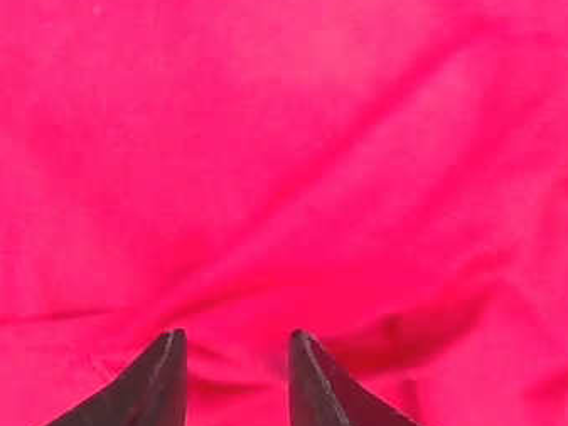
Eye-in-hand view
tool tip to the pink fabric near (34, 115) along axis	0.091 metres.
the pink fabric near (34, 115) horizontal side vs hand	Left.
